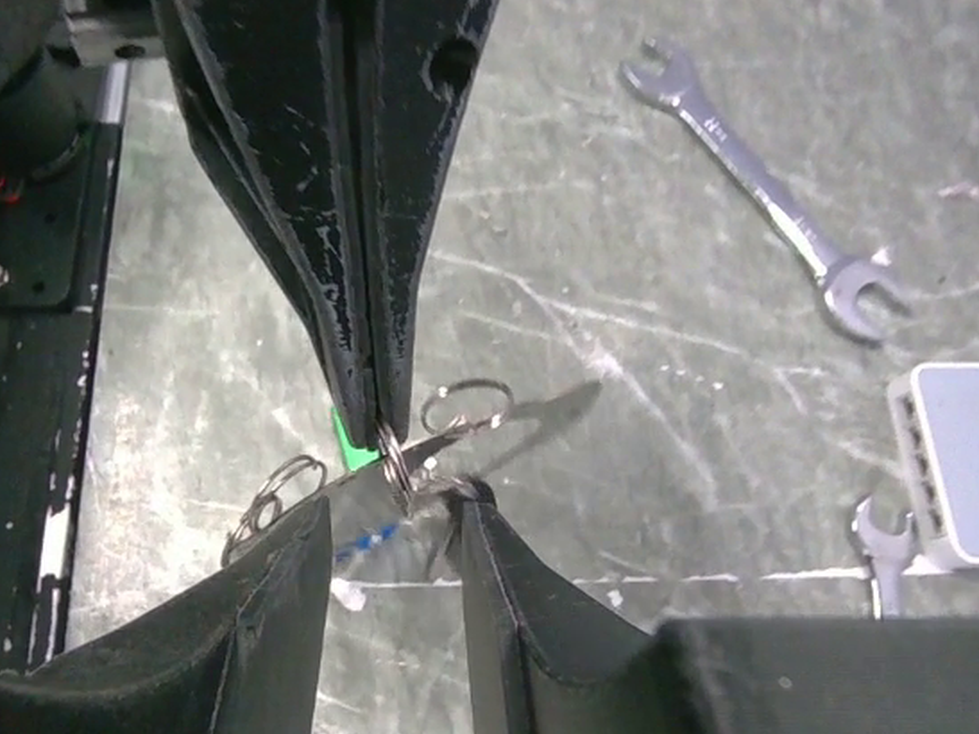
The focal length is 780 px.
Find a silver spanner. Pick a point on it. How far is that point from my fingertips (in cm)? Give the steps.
Where the fingertips would meet: pixel (397, 520), depth ≈ 14.9 cm
Silver spanner: pixel (668, 86), depth ≈ 46.6 cm
Ahead = object depth − fingertip depth = 46.6 − 14.9 = 31.7 cm
Right of the fingertips ≈ 15.1 cm
Down from the fingertips ≈ -22.1 cm
Distance = √(ahead² + right² + down²) = √(31.7² + 15.1² + (-22.1)²) = 41.5 cm
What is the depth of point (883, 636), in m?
0.03
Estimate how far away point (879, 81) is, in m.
0.49
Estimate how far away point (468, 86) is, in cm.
11.7
